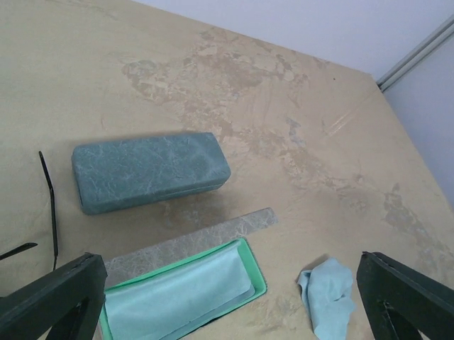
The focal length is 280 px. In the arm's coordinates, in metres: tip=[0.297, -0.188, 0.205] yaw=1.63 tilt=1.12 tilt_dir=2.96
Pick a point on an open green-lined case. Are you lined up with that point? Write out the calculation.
Open green-lined case: at (181, 290)
Where the gripper would land if it went straight down: (134, 326)
Offset right in the picture: about 0.039 m
Offset up in the picture: about 0.033 m
Picture right, in the arm's axes = (cos(yaw), sin(yaw)) = (cos(1.63), sin(1.63)) = (-0.059, 0.998)
Picture up, in the arm's axes = (-sin(yaw), cos(yaw)) = (-0.998, -0.059)
Move = offset right * picture right + offset up * picture up = 0.039 * (-0.059, 0.998) + 0.033 * (-0.998, -0.059) = (-0.035, 0.037) m
Target = tip + move = (0.297, -0.188) + (-0.035, 0.037) = (0.262, -0.151) m
Distance to move = sqrt((-0.035)^2 + 0.037^2) = 0.051 m
Lined up (within 0.02 m)? 0.051 >= 0.02, so no
